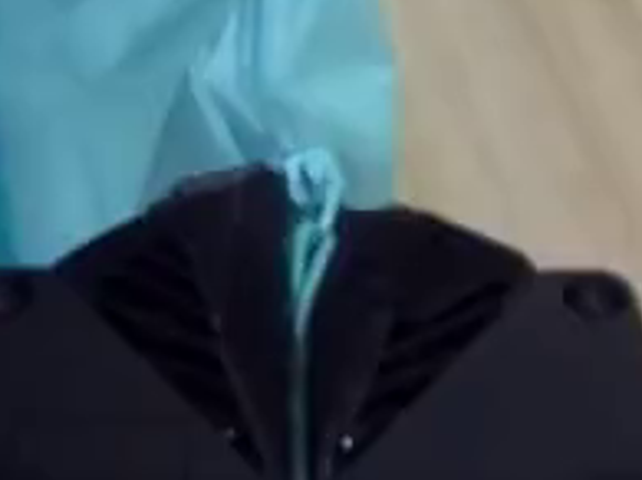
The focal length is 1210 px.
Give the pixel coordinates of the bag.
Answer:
[159,34]

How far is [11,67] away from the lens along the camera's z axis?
28.5 cm

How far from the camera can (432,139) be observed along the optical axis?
15.22 inches

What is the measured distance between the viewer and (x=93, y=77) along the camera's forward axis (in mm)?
283

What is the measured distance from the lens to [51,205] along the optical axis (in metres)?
0.276

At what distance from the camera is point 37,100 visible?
0.282m

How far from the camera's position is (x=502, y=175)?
39.3 centimetres

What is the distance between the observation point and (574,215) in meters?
0.401

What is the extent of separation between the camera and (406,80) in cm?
38.7
